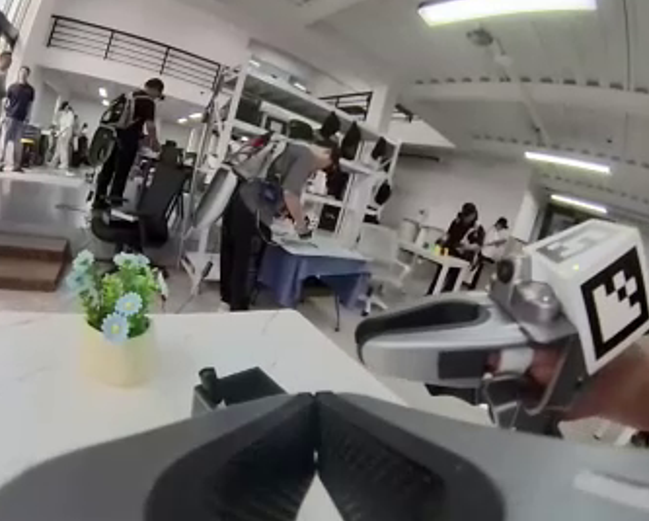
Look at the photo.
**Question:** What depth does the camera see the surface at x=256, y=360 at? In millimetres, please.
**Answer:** 543 mm

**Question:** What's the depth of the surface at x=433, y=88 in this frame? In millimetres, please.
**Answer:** 3482 mm

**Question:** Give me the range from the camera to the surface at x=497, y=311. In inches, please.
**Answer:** 8 in

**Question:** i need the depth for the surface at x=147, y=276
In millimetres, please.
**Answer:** 377 mm

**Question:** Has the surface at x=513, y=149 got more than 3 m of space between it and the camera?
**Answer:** yes

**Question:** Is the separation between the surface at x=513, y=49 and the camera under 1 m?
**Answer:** no

